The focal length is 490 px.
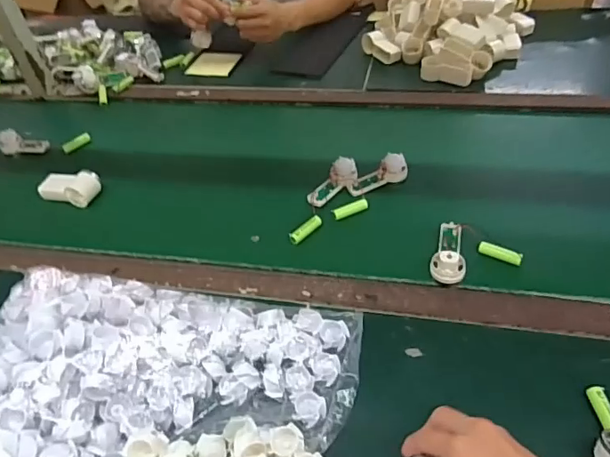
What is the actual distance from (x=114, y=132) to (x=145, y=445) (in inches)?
24.90

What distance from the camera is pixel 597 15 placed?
1.099 meters

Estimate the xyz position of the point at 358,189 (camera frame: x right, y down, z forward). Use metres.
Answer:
(0.077, -0.056, 0.712)

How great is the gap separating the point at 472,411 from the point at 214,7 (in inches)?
33.97

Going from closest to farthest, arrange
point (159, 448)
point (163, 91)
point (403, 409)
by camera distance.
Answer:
point (159, 448) → point (403, 409) → point (163, 91)

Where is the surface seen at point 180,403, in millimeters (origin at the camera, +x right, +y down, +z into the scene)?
(-120, 168, 476)

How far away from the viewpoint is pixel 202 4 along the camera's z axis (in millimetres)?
964

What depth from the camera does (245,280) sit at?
61.5 centimetres

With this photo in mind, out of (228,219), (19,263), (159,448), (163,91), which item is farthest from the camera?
(163,91)

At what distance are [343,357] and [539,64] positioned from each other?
0.725m

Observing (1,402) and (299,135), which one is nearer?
(1,402)

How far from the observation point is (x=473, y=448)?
0.351 meters

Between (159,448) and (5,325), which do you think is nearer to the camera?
(159,448)

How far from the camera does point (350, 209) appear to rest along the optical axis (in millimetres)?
682

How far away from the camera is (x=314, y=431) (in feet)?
1.512

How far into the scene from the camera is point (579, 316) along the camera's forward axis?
0.534 meters

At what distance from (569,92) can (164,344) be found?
772 millimetres

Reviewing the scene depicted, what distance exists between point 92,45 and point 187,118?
36.2cm

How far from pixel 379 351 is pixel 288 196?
0.387 meters

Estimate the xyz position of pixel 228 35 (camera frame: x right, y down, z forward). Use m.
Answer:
(-0.175, -0.445, 1.138)

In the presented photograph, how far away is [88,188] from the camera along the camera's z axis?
753 millimetres

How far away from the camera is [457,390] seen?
50.9 cm
